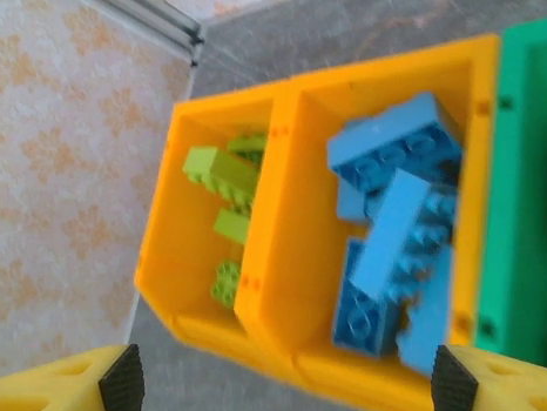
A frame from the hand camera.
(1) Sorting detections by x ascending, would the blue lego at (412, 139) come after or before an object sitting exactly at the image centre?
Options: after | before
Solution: after
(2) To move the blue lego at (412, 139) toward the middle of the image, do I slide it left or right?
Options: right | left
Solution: left
